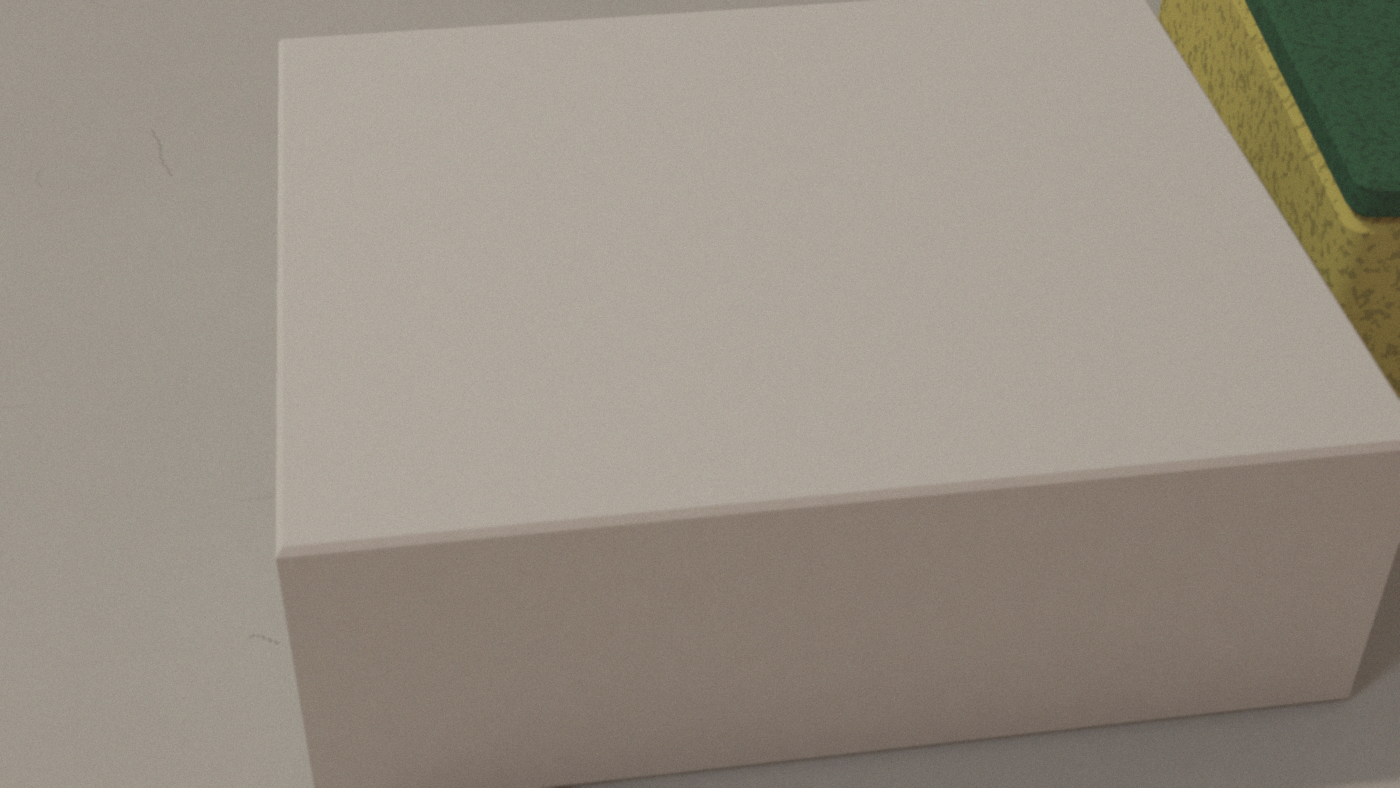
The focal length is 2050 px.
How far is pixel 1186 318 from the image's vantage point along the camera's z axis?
0.242m

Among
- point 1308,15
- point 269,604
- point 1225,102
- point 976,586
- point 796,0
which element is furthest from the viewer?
point 796,0

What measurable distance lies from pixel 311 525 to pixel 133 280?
0.116 m

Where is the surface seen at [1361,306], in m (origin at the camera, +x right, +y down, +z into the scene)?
(0.091, -0.012, 0.284)

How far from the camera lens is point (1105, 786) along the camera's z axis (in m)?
0.243

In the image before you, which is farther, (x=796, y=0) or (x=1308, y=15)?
(x=796, y=0)

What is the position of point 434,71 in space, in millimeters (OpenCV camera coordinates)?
(-36, -44, 282)

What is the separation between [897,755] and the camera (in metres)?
0.246

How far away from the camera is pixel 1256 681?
9.77 inches

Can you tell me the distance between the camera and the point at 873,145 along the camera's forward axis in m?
0.269

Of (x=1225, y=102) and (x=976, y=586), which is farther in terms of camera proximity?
(x=1225, y=102)

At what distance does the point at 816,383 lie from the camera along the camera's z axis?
23.2 centimetres

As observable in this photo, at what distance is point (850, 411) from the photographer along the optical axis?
0.228 m

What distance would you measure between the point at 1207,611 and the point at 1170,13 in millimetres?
153

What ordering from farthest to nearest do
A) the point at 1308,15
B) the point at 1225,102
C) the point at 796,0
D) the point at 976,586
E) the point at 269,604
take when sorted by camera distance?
the point at 796,0
the point at 1225,102
the point at 1308,15
the point at 269,604
the point at 976,586

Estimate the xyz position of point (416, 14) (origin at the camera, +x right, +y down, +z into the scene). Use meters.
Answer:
(-0.052, -0.070, 0.378)

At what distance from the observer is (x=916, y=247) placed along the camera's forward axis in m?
0.252

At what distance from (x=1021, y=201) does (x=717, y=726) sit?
7.7cm

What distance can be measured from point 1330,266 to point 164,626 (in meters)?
0.163

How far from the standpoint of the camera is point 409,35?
28.9cm

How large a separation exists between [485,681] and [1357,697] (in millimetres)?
109

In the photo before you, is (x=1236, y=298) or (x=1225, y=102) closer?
(x=1236, y=298)
